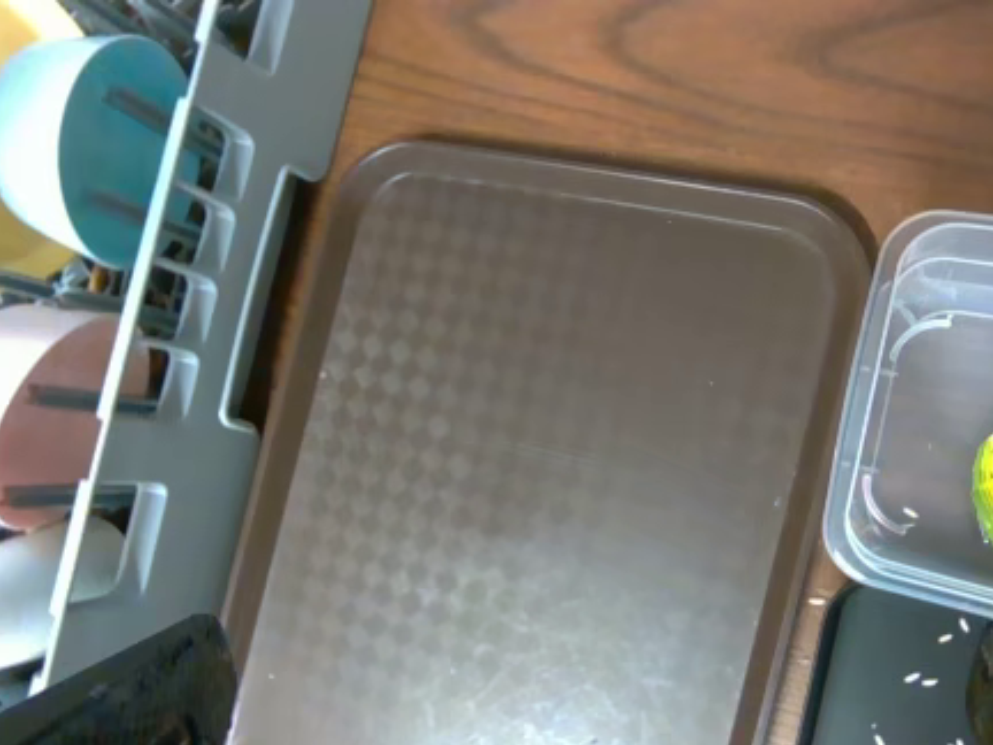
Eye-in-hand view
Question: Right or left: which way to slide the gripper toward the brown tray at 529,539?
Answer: left

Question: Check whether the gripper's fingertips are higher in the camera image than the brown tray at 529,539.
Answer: no

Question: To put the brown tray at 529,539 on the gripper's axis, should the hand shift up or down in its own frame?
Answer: down

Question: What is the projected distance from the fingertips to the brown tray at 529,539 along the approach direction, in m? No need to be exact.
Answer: 0.26 meters

